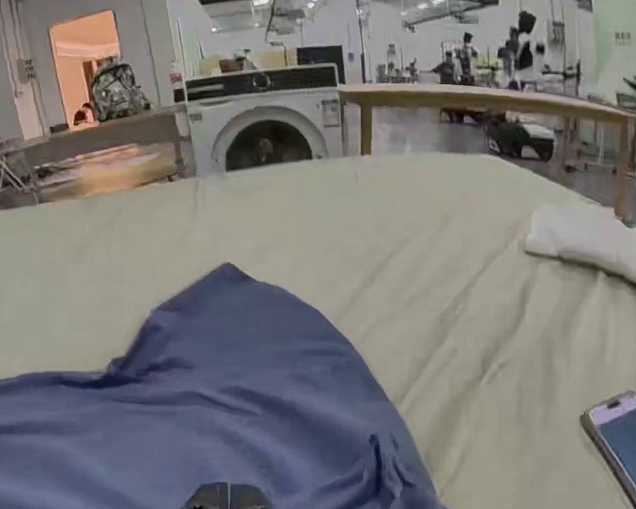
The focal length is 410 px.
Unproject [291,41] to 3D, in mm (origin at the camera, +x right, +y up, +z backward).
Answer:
(-338, 4208, -7438)

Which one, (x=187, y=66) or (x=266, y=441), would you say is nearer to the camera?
(x=266, y=441)

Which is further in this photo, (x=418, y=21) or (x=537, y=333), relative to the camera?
(x=418, y=21)

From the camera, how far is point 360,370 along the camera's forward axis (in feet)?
1.096

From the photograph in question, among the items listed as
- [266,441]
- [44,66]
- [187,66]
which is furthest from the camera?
[187,66]

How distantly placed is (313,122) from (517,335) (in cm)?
134.6

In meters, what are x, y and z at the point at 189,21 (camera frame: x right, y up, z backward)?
(-2.111, 4.397, -6.544)

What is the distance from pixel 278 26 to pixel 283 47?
43.5 centimetres

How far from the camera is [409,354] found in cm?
36.8

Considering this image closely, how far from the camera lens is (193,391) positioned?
316 mm

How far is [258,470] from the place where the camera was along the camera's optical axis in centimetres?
25.3

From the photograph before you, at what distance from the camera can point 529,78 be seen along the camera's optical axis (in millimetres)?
3798

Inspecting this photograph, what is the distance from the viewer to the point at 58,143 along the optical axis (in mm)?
1476

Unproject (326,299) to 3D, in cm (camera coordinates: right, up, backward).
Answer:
(1.0, -5.0, -45.8)

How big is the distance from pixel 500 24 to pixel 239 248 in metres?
7.569

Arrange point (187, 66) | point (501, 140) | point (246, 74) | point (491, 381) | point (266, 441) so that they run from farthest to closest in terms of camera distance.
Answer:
1. point (187, 66)
2. point (501, 140)
3. point (246, 74)
4. point (491, 381)
5. point (266, 441)

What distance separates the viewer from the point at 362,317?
0.424 m

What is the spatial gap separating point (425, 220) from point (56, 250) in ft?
2.148

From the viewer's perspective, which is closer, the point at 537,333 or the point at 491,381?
the point at 491,381

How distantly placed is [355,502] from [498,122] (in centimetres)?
469.8

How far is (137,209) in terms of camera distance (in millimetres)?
825

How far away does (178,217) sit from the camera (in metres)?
0.743

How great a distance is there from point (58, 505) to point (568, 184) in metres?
4.099
